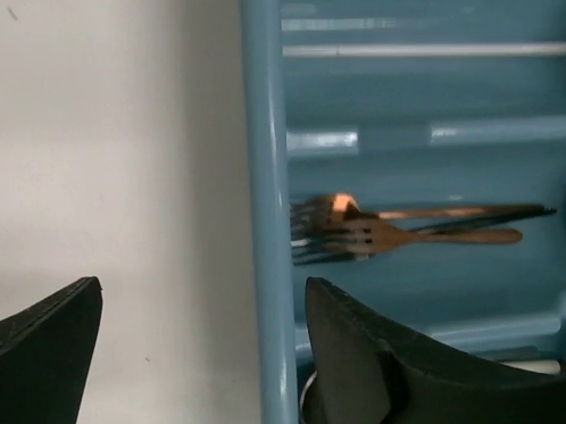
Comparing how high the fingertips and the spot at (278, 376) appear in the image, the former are higher.
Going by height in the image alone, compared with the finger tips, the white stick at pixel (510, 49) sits higher.
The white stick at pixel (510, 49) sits 31.3 centimeters from the gripper's fingertips.
